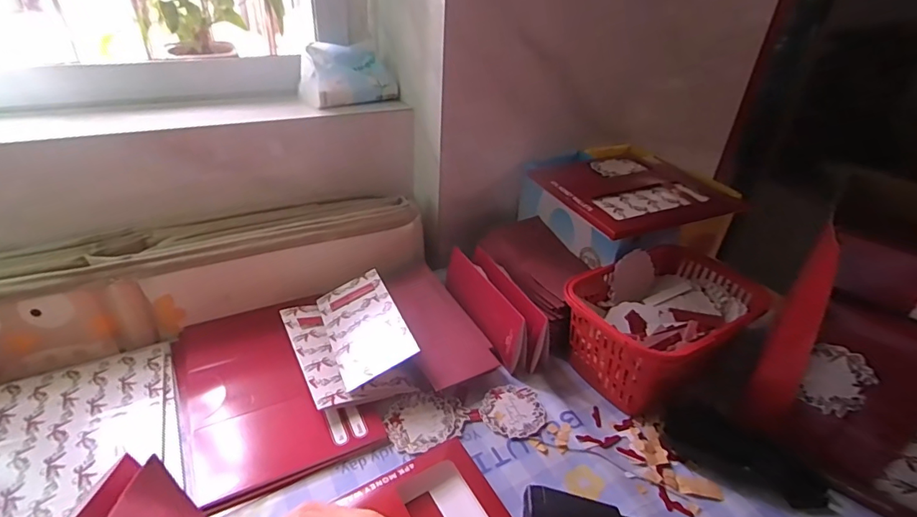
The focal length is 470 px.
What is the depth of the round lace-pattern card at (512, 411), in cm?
52.2
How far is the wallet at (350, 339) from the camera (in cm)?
56.3
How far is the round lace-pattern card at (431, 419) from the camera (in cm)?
50.4
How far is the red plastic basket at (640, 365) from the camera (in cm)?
56.5
